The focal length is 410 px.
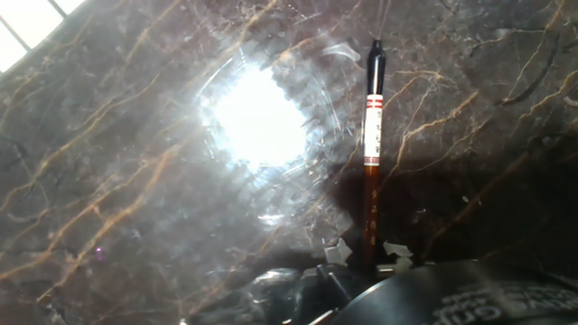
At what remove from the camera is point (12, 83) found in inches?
8.51

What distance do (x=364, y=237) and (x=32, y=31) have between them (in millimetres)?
206

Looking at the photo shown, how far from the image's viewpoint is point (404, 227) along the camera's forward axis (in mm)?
214

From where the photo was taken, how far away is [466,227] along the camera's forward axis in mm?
214

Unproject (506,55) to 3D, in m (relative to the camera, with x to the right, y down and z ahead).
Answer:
(0.109, -0.057, 0.212)

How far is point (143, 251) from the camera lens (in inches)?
8.51

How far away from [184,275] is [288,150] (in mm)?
86

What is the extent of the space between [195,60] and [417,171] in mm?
130

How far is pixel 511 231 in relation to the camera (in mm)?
214

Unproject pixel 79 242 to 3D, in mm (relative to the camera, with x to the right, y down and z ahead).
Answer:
(-114, 41, 217)

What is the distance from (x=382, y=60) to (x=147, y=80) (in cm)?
12.3

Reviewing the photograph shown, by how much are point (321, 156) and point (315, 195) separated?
0.068 ft

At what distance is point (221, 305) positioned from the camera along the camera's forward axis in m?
0.216

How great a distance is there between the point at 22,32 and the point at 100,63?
46 mm

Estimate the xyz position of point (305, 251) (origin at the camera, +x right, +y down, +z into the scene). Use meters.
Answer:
(0.006, 0.045, 0.215)

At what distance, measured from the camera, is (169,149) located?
21.5 centimetres

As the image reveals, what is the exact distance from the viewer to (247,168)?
215 mm

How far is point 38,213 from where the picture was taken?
0.217 meters
